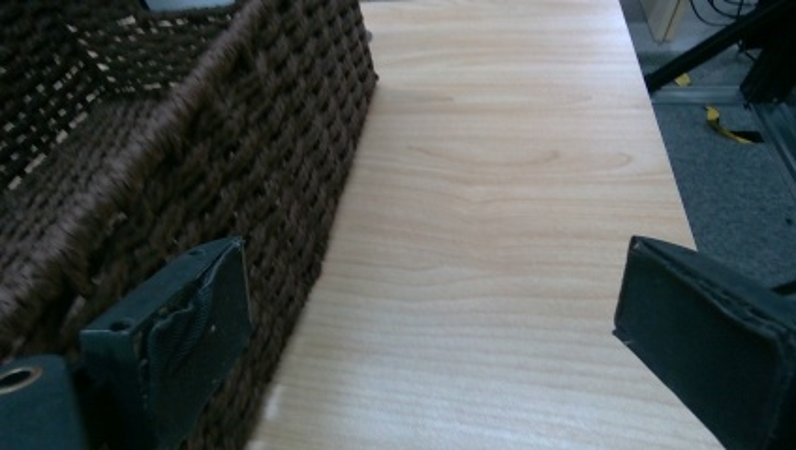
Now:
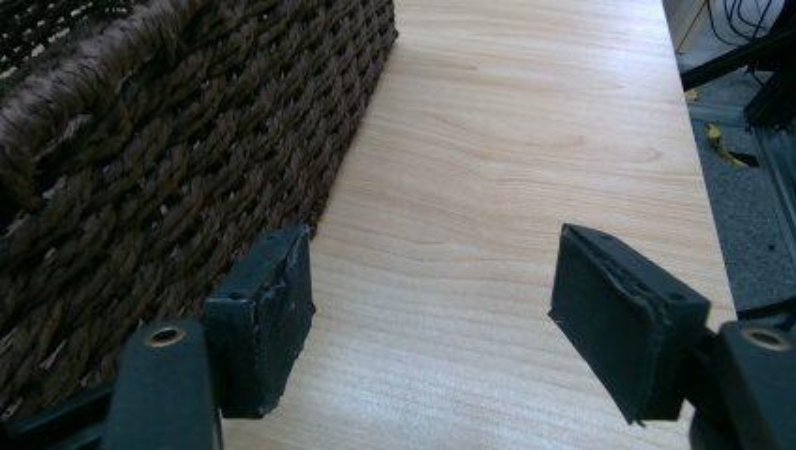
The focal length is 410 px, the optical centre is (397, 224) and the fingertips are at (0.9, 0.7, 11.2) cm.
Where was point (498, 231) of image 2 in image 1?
[485, 250]
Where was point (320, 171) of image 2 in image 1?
[318, 216]
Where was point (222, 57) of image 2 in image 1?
[219, 142]
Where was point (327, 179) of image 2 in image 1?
[326, 222]
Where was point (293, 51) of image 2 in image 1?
[281, 120]
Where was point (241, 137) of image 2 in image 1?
[242, 203]
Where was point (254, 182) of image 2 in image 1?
[258, 238]
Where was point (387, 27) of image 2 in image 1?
[366, 73]
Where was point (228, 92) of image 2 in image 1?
[227, 170]
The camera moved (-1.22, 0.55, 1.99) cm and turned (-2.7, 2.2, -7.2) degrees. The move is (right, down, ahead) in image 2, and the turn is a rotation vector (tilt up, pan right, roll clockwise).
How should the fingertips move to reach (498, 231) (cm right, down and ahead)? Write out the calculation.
Same point in image 1: (485, 250)
Lens distortion: small
With the camera's turn undone = (485, 250) rotated by (2.7, -2.2, 7.2) degrees = (466, 240)
Disparity in x = 466 - 498 = -32 px
Pixels from centre = 466 - 397 = 69 px
Depth = (focal length · move right - pixels from centre · move ahead) / disparity = (410 · (-1.22) - 69 · 1.99) / (-32) = (-500.2 - 137.31) / (-32) = -637.51 / (-32) = 19.9 cm
Right of the camera = (x - centre x) · depth / focal length = (498 - 397) · 19.9 / 410 = 4.9 cm
Down from the camera = (y - centre y) · depth / focal length = (231 - 224) · 19.9 / 410 = 0.3 cm
From the fingertips = (right, down, depth) - fingertips = (4.9, 0.3, 19.9) - (0.9, 0.7, 11.2) = (4.0, -0.4, 8.7) cm
Between the fingers? no
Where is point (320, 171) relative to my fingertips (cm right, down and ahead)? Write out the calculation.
Same point in image 1: (318, 216)
Lens distortion: small
With the camera's turn undone = (318, 216) rotated by (2.7, -2.2, 7.2) degrees = (304, 186)
Disparity in x = 304 - 320 = -16 px
Pixels from centre = 304 - 397 = -93 px
Depth = (focal length · move right - pixels from centre · move ahead) / disparity = (410 · (-1.22) - (-93) · 1.99) / (-16) = (-500.2 - (-185.07)) / (-16) = -315.13 / (-16) = 19.7 cm
Right of the camera = (x - centre x) · depth / focal length = (320 - 397) · 19.7 / 410 = -3.7 cm
Down from the camera = (y - centre y) · depth / focal length = (171 - 224) · 19.7 / 410 = -2.5 cm
From the fingertips = (right, down, depth) - fingertips = (-3.7, -2.5, 19.7) - (0.9, 0.7, 11.2) = (-4.6, -3.2, 8.5) cm
Between the fingers? no
